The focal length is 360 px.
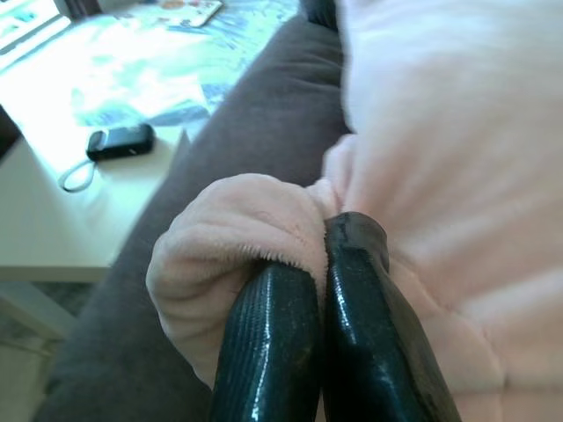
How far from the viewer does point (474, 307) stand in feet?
0.288

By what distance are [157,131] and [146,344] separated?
2.010 ft

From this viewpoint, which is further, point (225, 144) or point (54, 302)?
point (54, 302)

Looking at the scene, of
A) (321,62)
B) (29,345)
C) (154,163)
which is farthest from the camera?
(29,345)

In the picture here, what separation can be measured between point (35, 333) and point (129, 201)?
20.72 inches

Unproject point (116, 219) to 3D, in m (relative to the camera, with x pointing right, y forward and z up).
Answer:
(-0.275, 0.590, -0.018)

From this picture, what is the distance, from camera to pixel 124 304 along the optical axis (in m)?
0.235

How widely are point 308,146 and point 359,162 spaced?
0.238 metres

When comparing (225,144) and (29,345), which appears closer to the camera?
(225,144)

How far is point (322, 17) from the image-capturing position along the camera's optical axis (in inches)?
20.75

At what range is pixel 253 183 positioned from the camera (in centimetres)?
8.6

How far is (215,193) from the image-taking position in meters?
0.083

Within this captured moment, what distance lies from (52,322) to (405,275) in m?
0.932

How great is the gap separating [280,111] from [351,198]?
30.0 centimetres

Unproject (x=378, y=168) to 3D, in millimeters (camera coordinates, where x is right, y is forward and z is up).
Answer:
(28, 105, 12)

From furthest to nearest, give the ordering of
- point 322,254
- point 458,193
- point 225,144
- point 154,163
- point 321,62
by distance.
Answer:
point 154,163, point 321,62, point 225,144, point 458,193, point 322,254

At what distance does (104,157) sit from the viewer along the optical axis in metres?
0.683

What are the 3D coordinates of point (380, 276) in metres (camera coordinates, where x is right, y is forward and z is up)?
(0.018, 0.067, -0.013)

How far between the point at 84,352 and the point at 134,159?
52.6cm

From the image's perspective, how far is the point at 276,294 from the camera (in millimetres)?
61

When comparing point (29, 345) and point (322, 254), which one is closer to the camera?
point (322, 254)

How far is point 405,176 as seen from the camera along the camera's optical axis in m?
0.104

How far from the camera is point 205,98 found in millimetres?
1420
